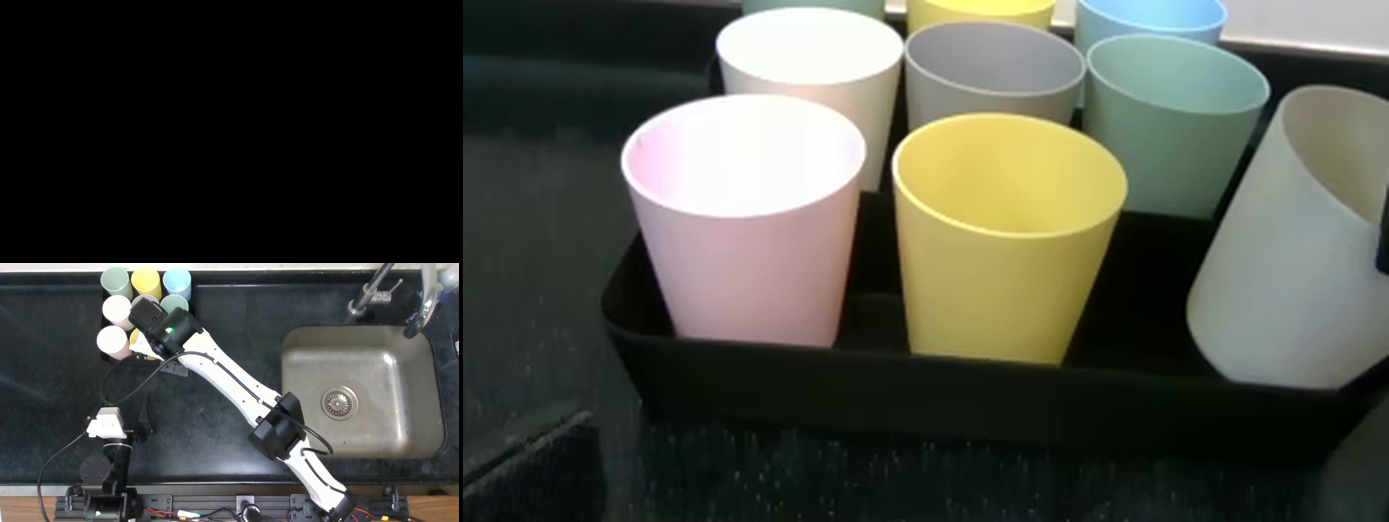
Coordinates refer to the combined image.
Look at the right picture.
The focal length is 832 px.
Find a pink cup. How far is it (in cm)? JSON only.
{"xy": [745, 221], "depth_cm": 23.9}
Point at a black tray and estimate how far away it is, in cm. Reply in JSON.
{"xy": [996, 403], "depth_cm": 25.9}
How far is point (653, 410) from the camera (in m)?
0.277
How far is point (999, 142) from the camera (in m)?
0.291
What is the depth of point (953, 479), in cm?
26.4
